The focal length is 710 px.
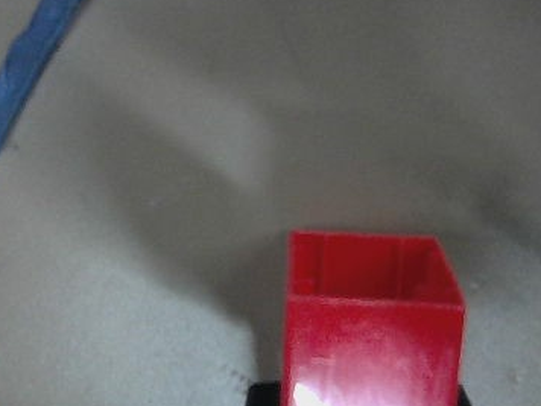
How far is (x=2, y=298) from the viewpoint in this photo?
157 mm

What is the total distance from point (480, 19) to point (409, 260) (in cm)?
5.1

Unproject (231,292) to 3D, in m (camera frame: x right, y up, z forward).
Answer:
(-0.008, -0.020, 0.156)

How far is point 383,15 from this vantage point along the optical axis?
0.14 metres

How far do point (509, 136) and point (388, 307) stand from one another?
1.95 inches

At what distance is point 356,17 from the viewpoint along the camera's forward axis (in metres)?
0.14

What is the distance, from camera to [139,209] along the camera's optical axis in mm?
150

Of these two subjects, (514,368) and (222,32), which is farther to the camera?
(514,368)

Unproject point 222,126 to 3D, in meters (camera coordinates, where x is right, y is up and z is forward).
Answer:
(-0.010, 0.016, 0.145)

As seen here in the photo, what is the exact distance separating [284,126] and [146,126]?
2.8 centimetres

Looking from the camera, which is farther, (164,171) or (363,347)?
(164,171)

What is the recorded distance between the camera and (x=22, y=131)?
145 mm

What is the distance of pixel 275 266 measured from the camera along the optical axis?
0.15 m

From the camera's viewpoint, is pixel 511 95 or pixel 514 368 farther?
pixel 514 368

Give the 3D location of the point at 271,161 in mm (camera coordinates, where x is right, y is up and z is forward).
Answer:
(0, 9, 147)

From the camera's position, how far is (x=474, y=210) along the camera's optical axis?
0.15m

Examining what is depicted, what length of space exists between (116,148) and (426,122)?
6.4 cm

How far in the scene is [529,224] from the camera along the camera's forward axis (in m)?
0.15

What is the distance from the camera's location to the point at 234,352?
0.528ft

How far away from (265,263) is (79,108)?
0.05 meters

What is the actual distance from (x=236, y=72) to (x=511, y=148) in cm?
5.9
